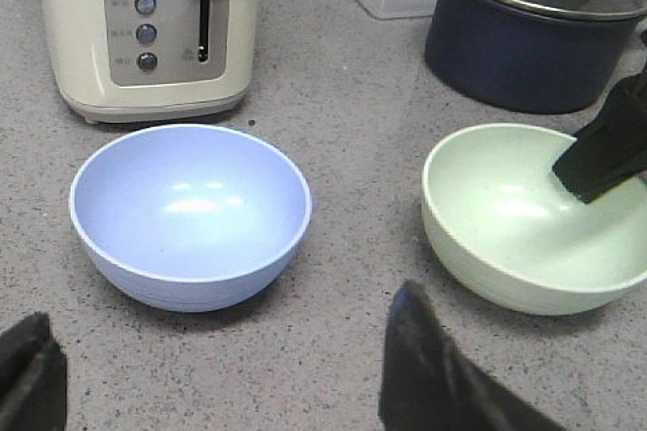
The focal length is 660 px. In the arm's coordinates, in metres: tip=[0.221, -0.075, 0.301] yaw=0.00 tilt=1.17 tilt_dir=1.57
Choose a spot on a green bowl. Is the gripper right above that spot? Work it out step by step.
Green bowl: pixel (538, 251)
Spot straight below the gripper: below the image
Error right in the image: about 0.195 m
Error up in the image: about 0.229 m
Image right, in the arm's axes = (cos(yaw), sin(yaw)) = (cos(0.00), sin(0.00)) = (1.000, 0.000)
Image up, in the arm's axes = (-sin(yaw), cos(yaw)) = (0.000, 1.000)
Move = error right * image right + error up * image up = 0.195 * (1.000, 0.000) + 0.229 * (0.000, 1.000) = (0.195, 0.229) m
Target = tip + move = (0.221, -0.075) + (0.195, 0.229) = (0.416, 0.154) m
Length of the move = sqrt(0.195^2 + 0.229^2) = 0.301 m
Lined up (within 0.02 m)? 0.301 >= 0.02, so no
